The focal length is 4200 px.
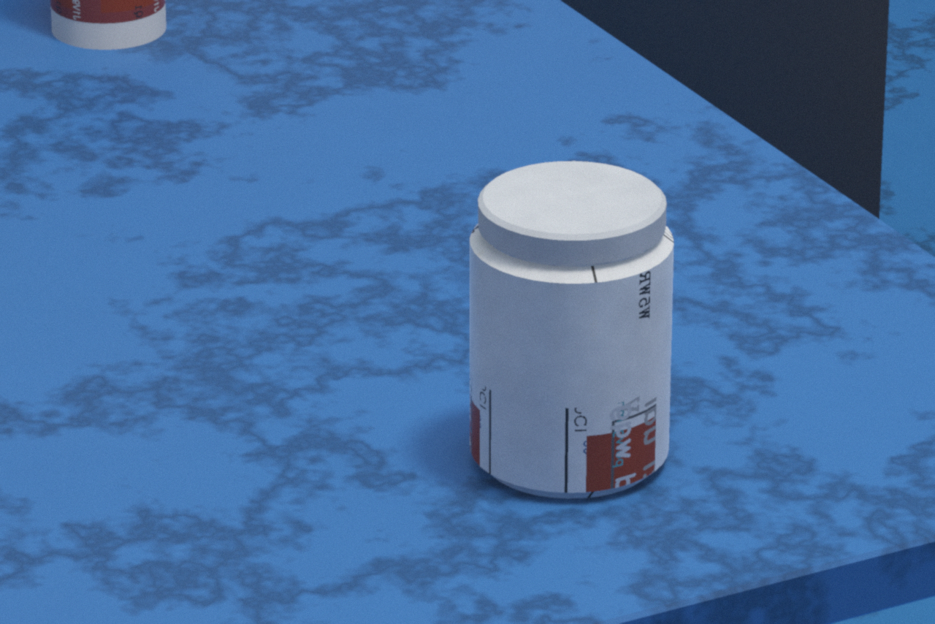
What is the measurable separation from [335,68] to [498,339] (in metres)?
0.488

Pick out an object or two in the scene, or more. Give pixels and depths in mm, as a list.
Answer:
- jar (570, 329): 1748 mm

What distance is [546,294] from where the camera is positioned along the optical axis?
1.743 metres

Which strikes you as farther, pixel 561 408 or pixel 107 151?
pixel 107 151

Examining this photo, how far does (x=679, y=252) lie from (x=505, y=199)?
0.264 meters

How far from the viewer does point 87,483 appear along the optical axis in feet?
5.912

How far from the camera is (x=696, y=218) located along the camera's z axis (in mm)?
2051

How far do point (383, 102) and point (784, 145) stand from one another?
1081 mm

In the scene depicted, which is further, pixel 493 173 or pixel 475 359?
pixel 493 173

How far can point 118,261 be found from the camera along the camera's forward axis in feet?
6.582

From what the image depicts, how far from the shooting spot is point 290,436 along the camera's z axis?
184.1 centimetres

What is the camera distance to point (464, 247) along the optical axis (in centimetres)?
202.1

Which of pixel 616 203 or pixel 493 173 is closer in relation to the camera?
pixel 616 203

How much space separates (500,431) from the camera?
178.2 cm

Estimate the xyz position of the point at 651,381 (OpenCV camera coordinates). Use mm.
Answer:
(78, 29, 1777)

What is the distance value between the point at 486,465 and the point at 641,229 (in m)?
0.130

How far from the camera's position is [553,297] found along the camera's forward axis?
5.717 feet

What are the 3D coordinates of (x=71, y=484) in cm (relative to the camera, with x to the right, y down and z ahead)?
(-17.0, 7.4, 180.1)
